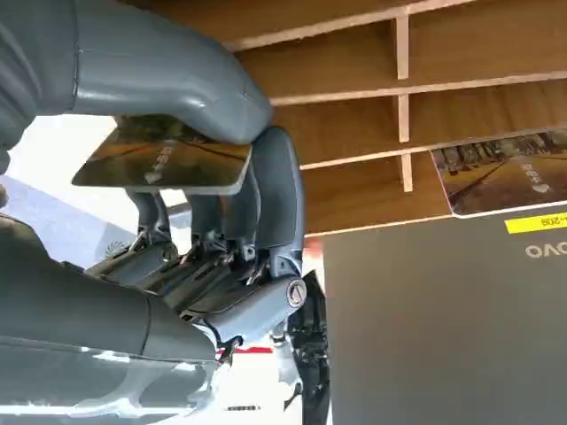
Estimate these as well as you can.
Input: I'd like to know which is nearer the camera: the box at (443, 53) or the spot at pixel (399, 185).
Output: the box at (443, 53)
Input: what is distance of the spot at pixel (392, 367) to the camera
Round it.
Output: 26 cm
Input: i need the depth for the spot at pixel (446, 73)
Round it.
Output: 14 cm
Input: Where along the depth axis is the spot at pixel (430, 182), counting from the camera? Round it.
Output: 18 cm
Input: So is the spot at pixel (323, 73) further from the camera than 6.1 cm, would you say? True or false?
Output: true
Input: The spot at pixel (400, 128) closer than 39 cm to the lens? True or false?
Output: true
